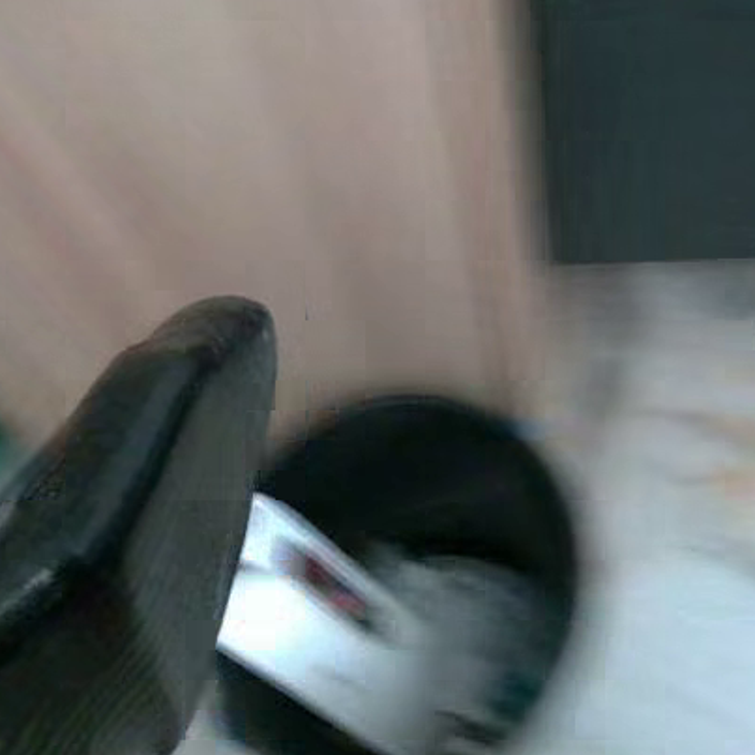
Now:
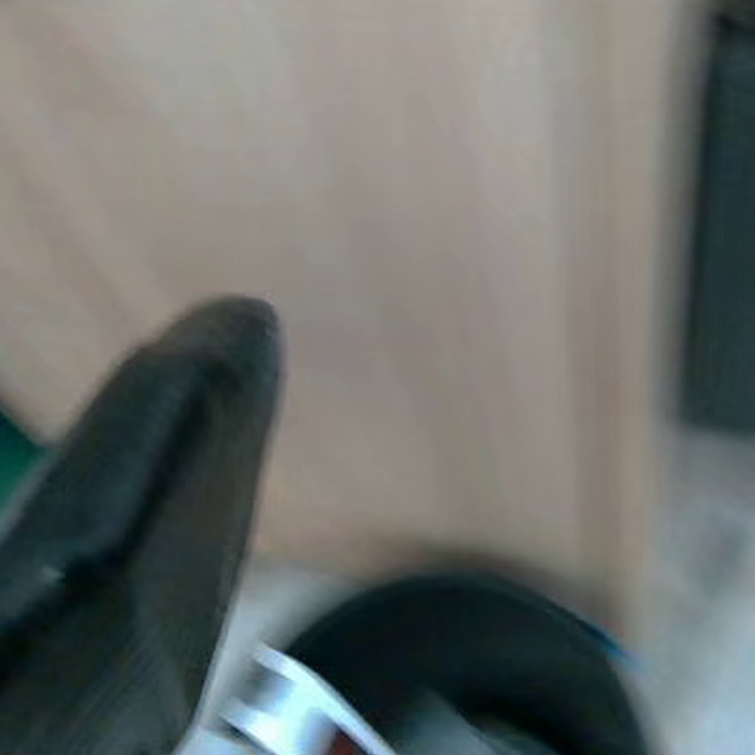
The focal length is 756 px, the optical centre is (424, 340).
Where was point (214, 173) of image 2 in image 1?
[64, 86]
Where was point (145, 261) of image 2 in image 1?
[20, 194]
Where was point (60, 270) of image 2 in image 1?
out of view
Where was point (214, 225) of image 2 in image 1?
[74, 139]
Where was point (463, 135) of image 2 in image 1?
[249, 3]
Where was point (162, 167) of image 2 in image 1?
[19, 93]
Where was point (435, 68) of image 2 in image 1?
out of view
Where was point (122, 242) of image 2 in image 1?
out of view
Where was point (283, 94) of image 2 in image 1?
out of view
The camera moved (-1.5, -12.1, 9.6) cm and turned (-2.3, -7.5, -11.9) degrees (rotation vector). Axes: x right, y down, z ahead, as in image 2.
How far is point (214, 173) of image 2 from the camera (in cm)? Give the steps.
In image 1: (64, 86)
Lens distortion: small
Corrected for the turn = (64, 86) rotated by (2.3, 7.5, 11.9) degrees = (234, 8)
Parallax in y = 8 - 173 = -165 px
Pixels from centre = 8 - 340 = -332 px
Depth = (focal length * move down - pixels from centre * move ahead) / parallax = (756 * (-12.1) - (-332) * 9.6) / (-165) = (-9147.6 - (-3187.2)) / (-165) = -5960.4 / (-165) = 36.1 cm
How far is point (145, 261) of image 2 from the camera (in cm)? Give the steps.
In image 1: (20, 194)
Lens distortion: small
Corrected for the turn = (20, 194) rotated by (2.3, 7.5, 11.9) degrees = (175, 105)
Parallax in y = 105 - 261 = -156 px
Pixels from centre = 105 - 340 = -235 px
Depth = (focal length * move down - pixels from centre * move ahead) / parallax = (756 * (-12.1) - (-235) * 9.6) / (-156) = (-9147.6 - (-2256)) / (-156) = -6891.6 / (-156) = 44.2 cm
